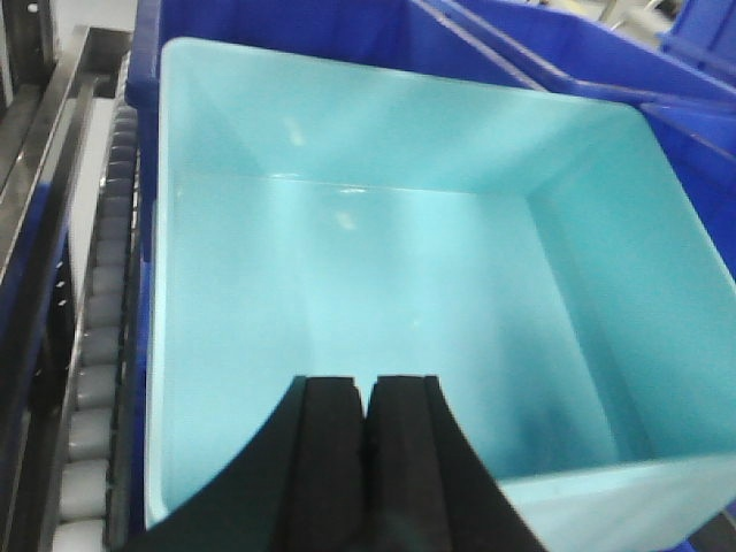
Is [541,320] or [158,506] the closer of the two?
[158,506]

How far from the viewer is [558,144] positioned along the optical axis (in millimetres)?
423

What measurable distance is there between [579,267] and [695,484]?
18.6cm

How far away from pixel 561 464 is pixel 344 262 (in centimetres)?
17.8

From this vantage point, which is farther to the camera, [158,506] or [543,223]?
[543,223]

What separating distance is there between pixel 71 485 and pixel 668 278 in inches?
14.65

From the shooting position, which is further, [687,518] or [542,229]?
[542,229]

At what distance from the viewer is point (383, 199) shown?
1.382 ft

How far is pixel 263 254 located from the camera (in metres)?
0.361

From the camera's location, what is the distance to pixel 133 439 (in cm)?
32.0

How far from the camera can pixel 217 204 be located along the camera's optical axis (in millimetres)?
382

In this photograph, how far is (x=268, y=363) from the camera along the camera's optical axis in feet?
1.045

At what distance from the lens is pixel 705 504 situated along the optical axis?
11.25 inches

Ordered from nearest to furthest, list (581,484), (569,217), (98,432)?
(581,484), (98,432), (569,217)

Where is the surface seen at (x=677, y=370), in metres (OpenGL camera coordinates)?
(0.193, -0.072, -0.346)

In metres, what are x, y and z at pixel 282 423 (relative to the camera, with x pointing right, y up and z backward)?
(-0.012, -0.030, -0.098)

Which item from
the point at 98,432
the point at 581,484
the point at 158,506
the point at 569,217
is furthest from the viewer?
the point at 569,217

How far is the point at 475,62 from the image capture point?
471 mm

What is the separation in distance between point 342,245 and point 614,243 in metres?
0.189

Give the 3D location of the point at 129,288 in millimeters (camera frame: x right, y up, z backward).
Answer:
(-162, -27, -412)

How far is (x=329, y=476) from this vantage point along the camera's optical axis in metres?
0.088

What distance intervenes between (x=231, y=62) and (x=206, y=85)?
21 mm

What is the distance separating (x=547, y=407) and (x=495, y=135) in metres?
0.187
